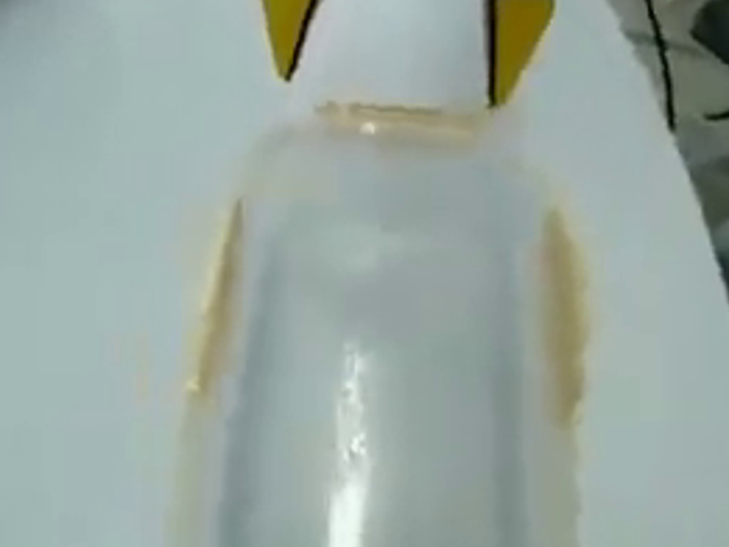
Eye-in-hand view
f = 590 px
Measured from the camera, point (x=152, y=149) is 31.1 centimeters away.
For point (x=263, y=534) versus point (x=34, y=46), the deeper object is point (x=34, y=46).
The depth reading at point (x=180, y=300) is 25.6 centimeters.
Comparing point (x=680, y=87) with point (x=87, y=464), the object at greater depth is point (x=680, y=87).
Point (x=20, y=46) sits 38.8 centimeters from the camera.
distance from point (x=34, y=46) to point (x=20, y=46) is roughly 1.6 centimeters
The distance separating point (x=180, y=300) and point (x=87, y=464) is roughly 8.3 centimeters.
